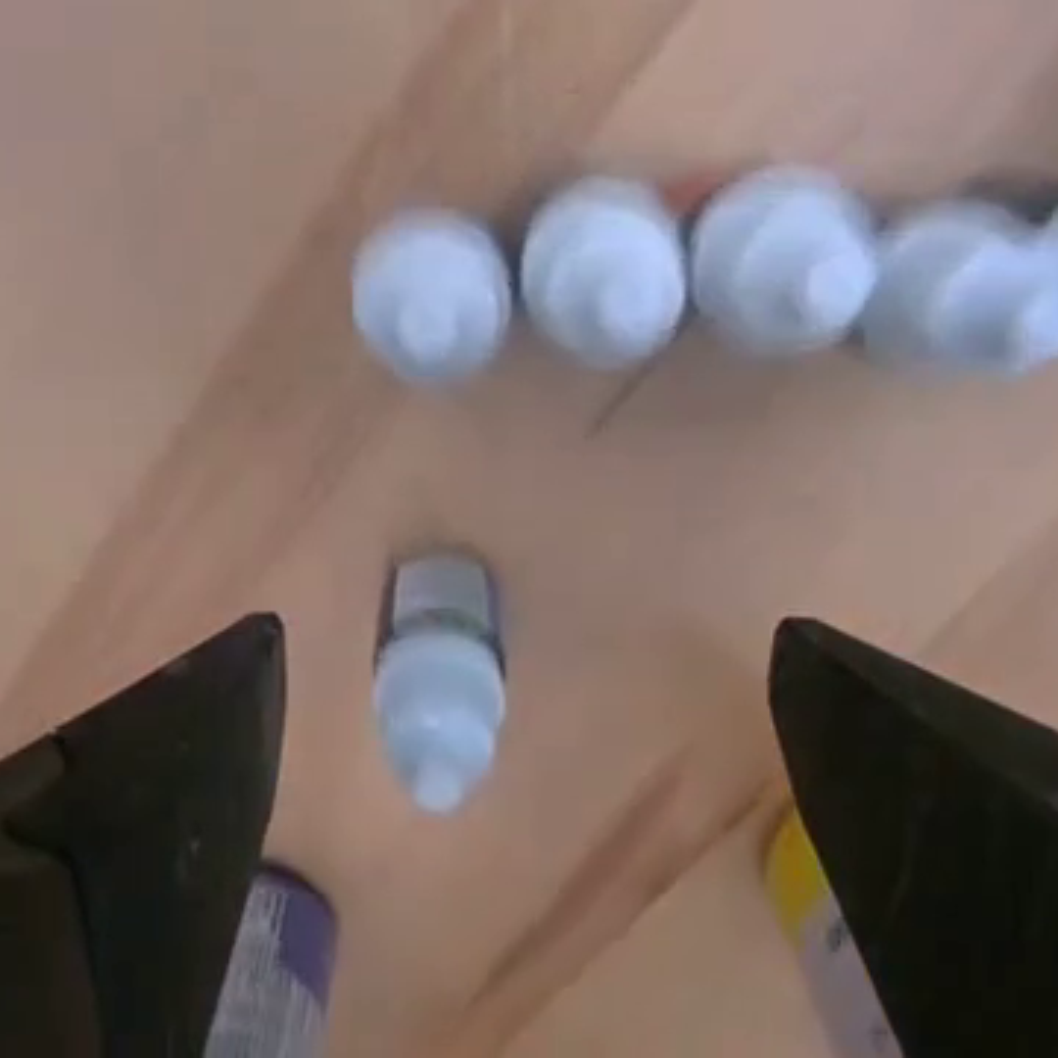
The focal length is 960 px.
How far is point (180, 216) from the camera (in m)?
0.13
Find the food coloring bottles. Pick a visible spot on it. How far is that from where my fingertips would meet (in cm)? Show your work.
Where the fingertips would meet: at (528, 694), depth ≈ 10.9 cm
Food coloring bottles: at (783, 271), depth ≈ 9.2 cm
Forward = object depth - fingertip depth = 9.2 - 10.9 = -1.7 cm
Right of the fingertips ≈ 2.3 cm
Down from the fingertips ≈ -4.3 cm
Distance = √(forward² + right² + down²) = √((-1.7)² + 2.3² + (-4.3)²) = 5.2 cm
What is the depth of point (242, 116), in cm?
12.6
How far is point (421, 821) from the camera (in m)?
0.17
